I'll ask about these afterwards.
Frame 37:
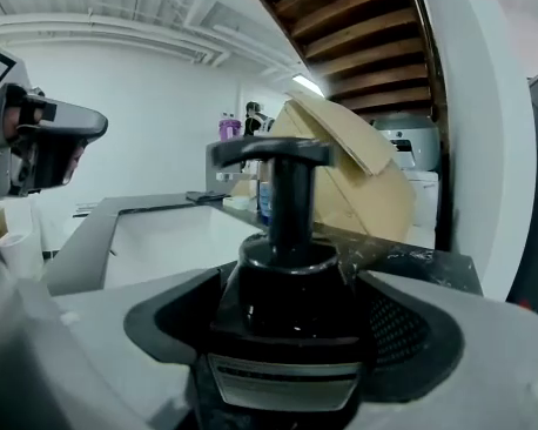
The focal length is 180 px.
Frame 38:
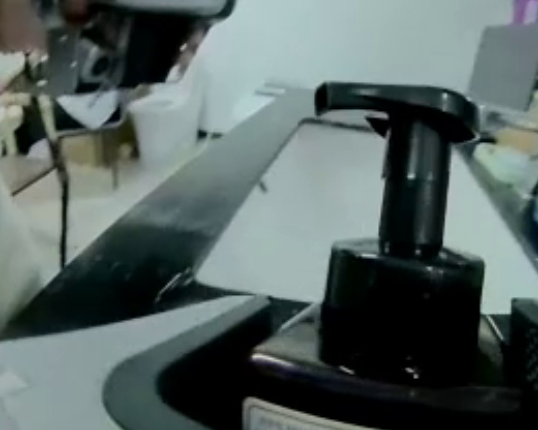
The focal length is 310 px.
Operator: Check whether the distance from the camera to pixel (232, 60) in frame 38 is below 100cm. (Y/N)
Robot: N.
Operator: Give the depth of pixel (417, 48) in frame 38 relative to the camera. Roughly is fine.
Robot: I'd estimate 194cm.
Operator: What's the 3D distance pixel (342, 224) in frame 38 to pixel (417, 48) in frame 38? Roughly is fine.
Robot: They're about 229cm apart.
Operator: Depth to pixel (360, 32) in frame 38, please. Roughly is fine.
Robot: Pixel (360, 32) in frame 38 sits about 205cm away.
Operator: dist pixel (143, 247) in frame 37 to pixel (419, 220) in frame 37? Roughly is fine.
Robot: It's about 108cm.
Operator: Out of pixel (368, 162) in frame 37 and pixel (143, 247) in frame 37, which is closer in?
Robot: Pixel (368, 162) in frame 37 is in front.
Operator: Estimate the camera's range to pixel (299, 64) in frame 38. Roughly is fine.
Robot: Approximately 235cm.
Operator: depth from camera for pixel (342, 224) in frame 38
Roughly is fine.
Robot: Roughly 31cm.
